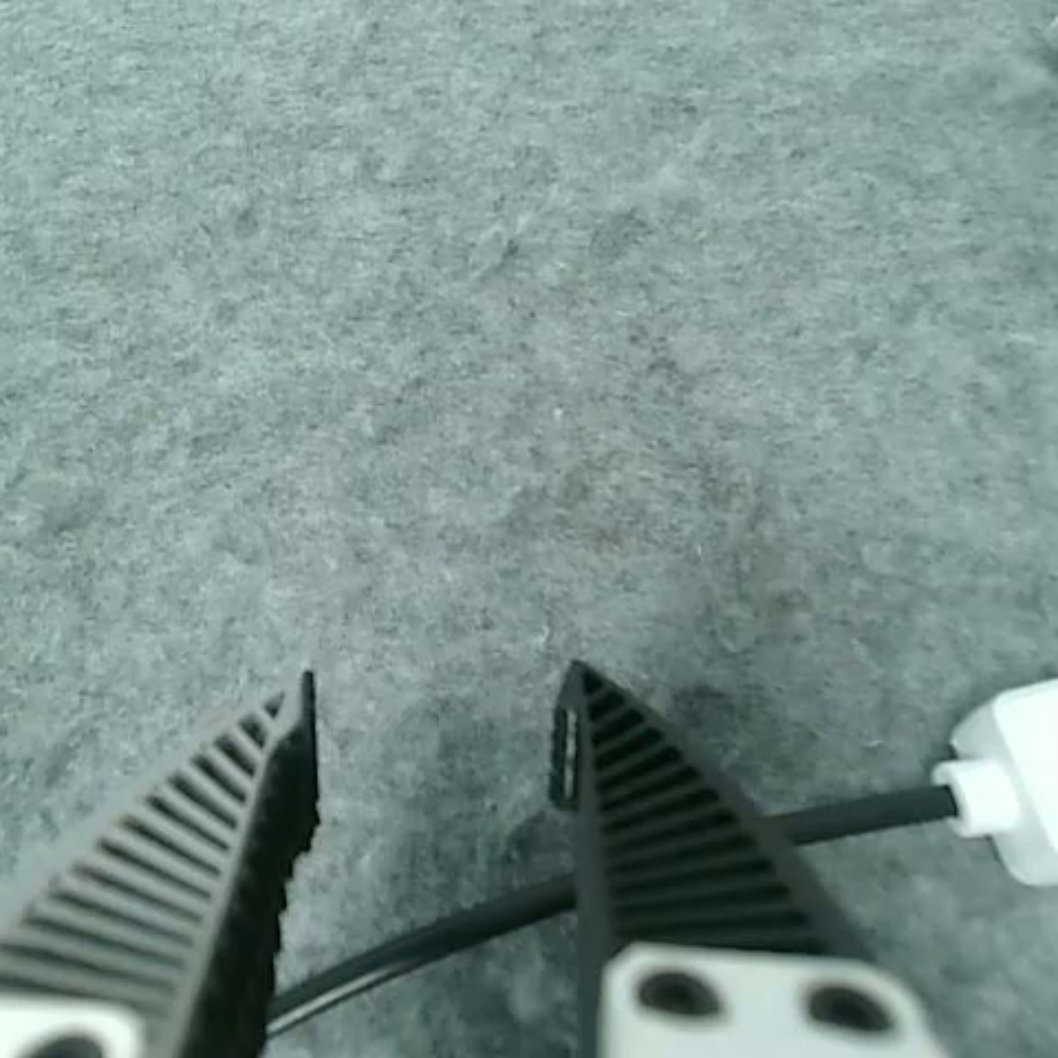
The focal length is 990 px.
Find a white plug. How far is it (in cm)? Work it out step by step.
Pixel: (1039, 776)
Edges: (1028, 686), (1028, 882)
Span in pixels = 882 − 686 = 196 px
Physical span ≈ 3.0 cm
Depth = focal length × physical span ÷ span in pixels = 990 × 3.0 ÷ 196 = 15.2 cm
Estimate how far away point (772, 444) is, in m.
0.21
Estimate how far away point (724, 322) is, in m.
0.23
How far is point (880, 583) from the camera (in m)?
0.20
